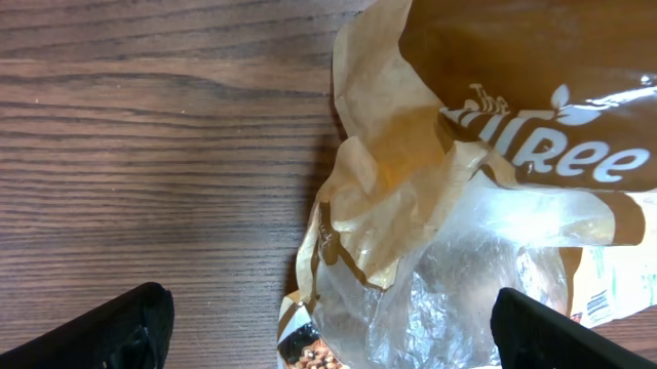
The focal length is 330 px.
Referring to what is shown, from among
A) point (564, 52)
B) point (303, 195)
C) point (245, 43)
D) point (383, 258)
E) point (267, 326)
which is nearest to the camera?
point (564, 52)

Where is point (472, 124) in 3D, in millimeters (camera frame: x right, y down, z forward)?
(34, -14, 79)

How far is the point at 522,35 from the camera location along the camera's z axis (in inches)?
2.76

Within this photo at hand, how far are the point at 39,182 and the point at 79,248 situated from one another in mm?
34

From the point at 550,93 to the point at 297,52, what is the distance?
0.09 metres

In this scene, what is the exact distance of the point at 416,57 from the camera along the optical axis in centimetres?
9.1

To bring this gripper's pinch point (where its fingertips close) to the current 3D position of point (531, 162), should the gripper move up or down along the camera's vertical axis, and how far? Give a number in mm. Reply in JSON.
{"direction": "up", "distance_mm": 39}

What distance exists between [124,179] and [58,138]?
30 millimetres

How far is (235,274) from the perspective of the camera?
0.545 ft

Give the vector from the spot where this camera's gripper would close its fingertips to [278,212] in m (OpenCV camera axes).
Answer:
(-0.023, -0.021, 0.060)

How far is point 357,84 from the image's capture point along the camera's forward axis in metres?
0.12

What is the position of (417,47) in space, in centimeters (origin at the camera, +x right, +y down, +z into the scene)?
(2.3, -3.7, 8.9)

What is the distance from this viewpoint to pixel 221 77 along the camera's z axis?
133 mm

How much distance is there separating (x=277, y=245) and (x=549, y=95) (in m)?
0.13

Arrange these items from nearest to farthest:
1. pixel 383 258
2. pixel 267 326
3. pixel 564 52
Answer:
pixel 564 52, pixel 383 258, pixel 267 326

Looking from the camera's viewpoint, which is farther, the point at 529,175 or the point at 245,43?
the point at 245,43

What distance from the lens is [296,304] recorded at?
166 millimetres

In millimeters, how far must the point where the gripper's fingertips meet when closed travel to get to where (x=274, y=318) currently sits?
95

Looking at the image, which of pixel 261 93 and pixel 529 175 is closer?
pixel 529 175

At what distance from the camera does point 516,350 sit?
84 mm

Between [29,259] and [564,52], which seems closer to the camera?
[564,52]

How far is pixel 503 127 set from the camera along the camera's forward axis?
0.241ft

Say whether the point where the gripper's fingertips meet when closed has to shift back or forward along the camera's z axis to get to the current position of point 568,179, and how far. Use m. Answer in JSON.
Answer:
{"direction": "back", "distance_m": 0.021}

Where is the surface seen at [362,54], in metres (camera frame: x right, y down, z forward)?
(0.012, -0.048, 0.123)

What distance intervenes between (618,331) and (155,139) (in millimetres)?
271

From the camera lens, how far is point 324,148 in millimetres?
146

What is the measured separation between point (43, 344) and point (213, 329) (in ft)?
0.42
